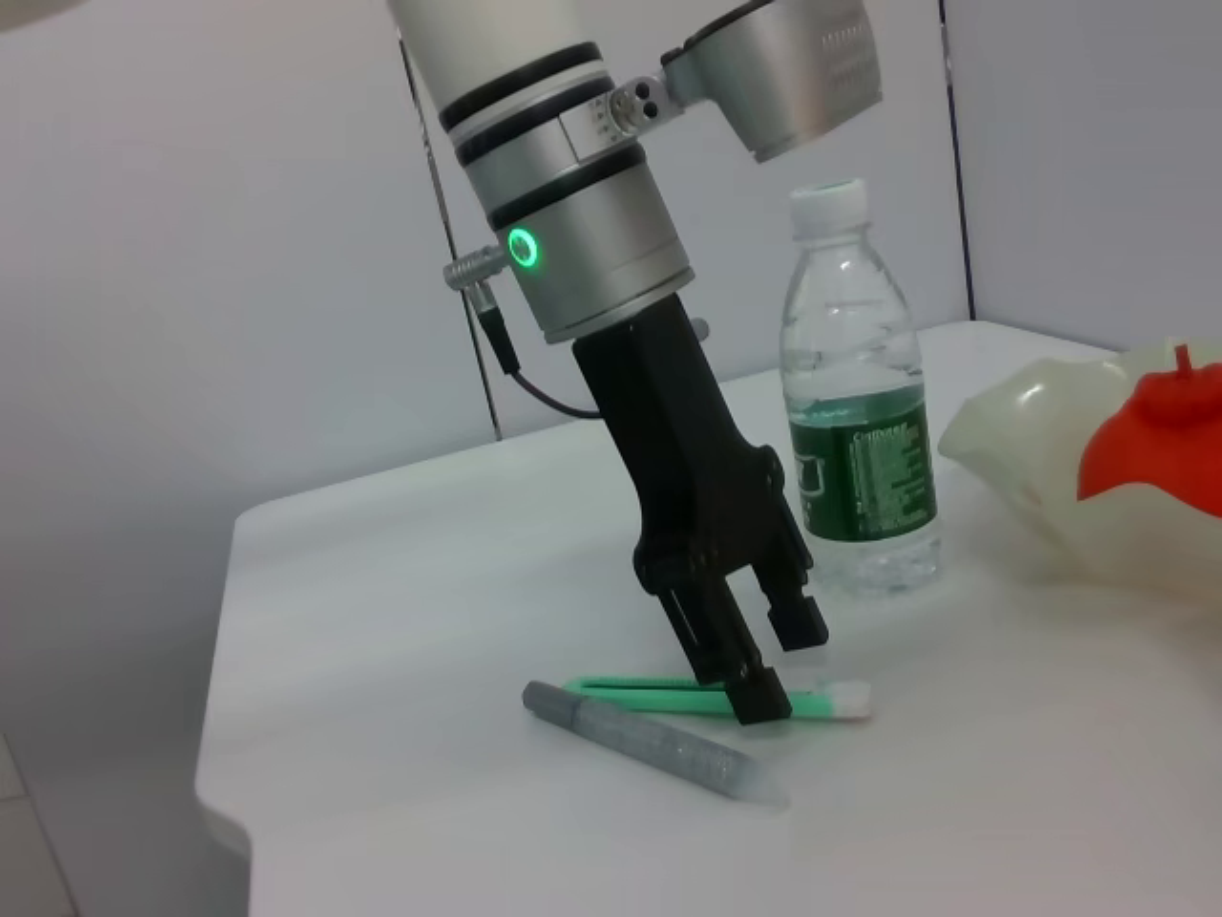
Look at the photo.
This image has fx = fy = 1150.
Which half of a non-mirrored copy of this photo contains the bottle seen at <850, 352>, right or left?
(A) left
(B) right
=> B
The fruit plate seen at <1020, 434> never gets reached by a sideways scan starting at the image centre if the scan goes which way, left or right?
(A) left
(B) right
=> A
